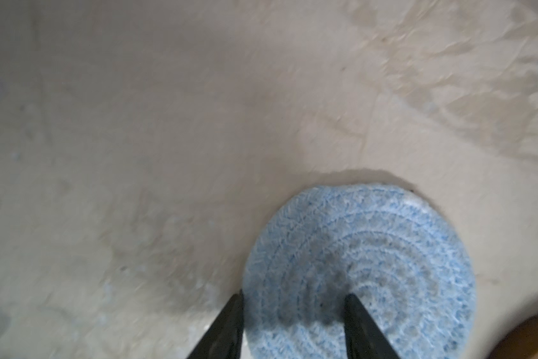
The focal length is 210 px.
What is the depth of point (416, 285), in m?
0.096
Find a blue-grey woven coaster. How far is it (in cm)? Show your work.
Location: (381, 248)
Edge pixels: (242, 283), (474, 283)
Span in pixels = 474 - 242 = 232 px
True span ≈ 10.6 cm
Depth = focal length × true span / span in pixels = 210 × 10.6 / 232 = 9.6 cm
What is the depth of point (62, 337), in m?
0.096
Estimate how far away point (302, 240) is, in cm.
9.3
